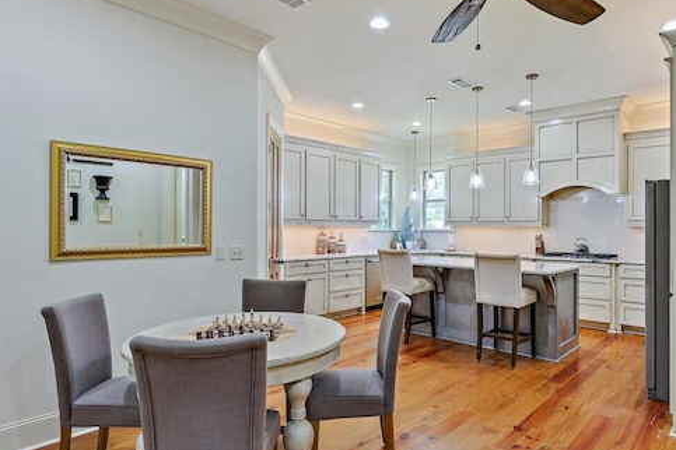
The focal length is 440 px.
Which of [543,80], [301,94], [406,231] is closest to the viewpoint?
[543,80]

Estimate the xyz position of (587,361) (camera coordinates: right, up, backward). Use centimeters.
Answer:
(234, -128, -393)

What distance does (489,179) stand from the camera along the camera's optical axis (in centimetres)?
656

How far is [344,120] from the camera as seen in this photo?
21.4 ft

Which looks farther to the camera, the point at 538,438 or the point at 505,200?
the point at 505,200

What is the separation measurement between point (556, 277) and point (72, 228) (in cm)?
380

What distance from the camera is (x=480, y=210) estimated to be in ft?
21.9

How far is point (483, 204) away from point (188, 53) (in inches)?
189

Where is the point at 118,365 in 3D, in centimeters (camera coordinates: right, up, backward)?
(-144, -93, -307)

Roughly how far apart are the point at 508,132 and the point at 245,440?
6333mm

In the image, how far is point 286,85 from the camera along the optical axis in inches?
196

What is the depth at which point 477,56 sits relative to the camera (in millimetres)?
3906

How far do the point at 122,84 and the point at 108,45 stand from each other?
24 centimetres

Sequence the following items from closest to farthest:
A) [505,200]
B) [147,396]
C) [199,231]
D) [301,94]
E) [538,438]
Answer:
[147,396]
[538,438]
[199,231]
[301,94]
[505,200]

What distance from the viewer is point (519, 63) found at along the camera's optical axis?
405 centimetres

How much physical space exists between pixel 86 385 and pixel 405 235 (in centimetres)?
582

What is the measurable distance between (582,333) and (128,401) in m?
4.84

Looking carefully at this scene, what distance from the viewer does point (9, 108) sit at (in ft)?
8.67

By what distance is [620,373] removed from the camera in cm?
356

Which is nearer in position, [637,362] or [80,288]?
[80,288]

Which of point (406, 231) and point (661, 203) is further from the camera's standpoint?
point (406, 231)

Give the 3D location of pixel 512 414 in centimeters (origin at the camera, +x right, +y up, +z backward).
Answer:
(119, -129, -288)

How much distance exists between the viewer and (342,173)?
6.54m
